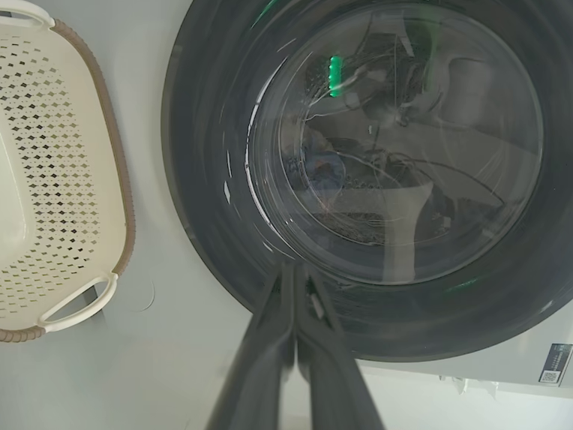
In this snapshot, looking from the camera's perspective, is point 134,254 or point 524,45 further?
point 134,254

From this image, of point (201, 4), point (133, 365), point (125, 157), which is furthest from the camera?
point (133, 365)

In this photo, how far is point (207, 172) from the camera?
0.387 meters

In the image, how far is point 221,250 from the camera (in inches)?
16.42

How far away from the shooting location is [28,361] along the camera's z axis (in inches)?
19.08

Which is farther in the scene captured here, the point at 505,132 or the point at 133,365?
the point at 133,365

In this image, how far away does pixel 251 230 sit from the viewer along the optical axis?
0.422 meters

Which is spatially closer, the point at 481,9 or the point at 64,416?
the point at 481,9

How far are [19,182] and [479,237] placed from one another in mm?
544

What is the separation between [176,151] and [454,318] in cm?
35.1

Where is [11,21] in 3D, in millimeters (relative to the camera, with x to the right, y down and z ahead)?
(-235, -166, 310)

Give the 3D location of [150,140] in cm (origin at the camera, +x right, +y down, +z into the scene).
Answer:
(-15.3, -8.3, 41.4)

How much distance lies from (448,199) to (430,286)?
0.101 meters

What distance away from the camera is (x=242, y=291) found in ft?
1.407

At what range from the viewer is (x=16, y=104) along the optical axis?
0.397m

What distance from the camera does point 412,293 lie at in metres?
0.424

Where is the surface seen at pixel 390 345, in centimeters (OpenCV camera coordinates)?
(12.1, 15.2, 41.6)

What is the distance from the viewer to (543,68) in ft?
1.067

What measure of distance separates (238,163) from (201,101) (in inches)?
3.14

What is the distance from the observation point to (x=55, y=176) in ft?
1.433

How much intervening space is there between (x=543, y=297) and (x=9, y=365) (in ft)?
2.094

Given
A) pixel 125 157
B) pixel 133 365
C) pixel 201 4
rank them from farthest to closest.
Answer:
pixel 133 365 > pixel 125 157 > pixel 201 4

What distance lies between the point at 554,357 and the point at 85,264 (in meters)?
0.567
